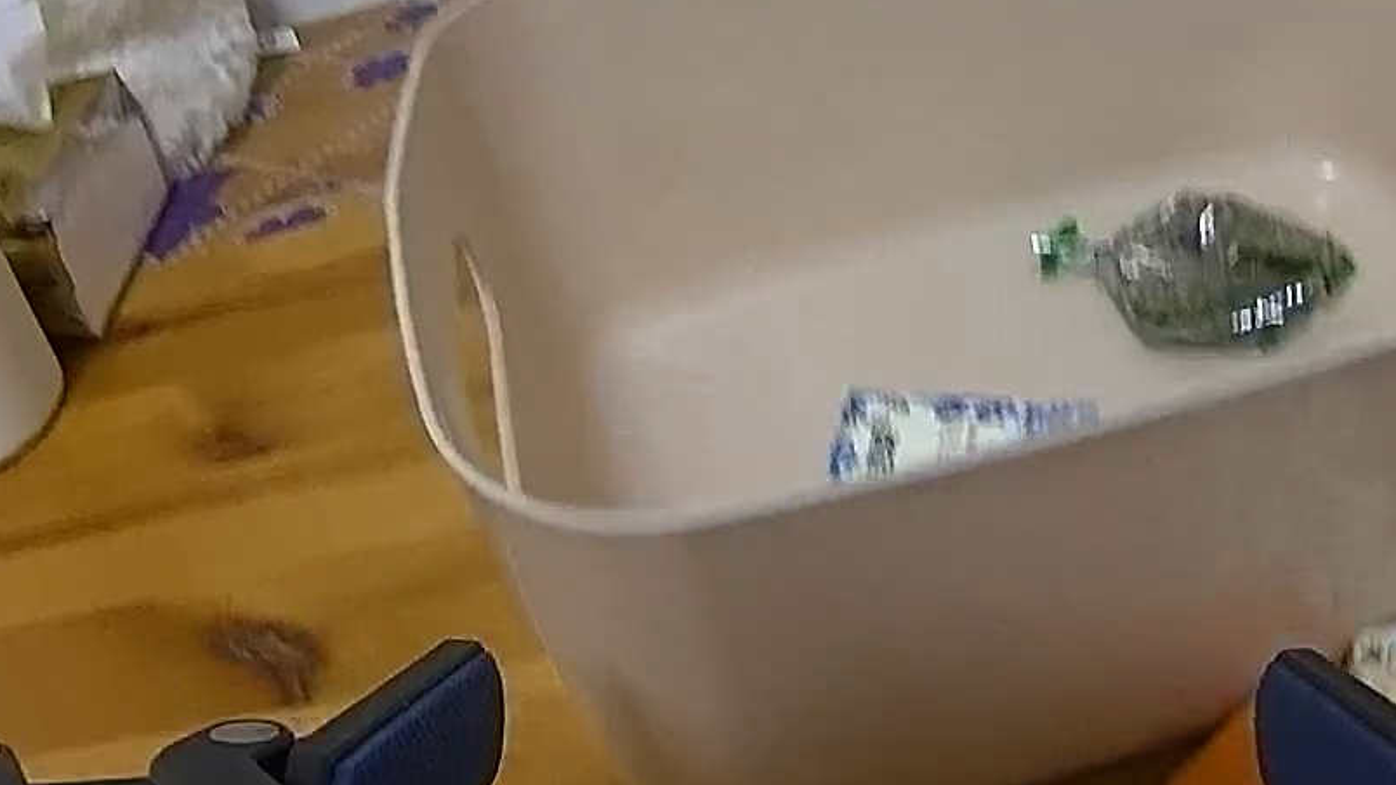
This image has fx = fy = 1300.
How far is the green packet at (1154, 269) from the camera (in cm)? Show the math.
Real span ≈ 9.3 cm
Edge pixels: (1040, 269), (1353, 269)
Span in the image = 1353 - 1040 = 313 px
Depth = focal length × real span / span in the image = 1300 × 9.3 / 313 = 38.6 cm
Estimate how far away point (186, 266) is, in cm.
43.4
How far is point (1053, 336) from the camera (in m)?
0.37
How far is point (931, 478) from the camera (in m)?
0.17
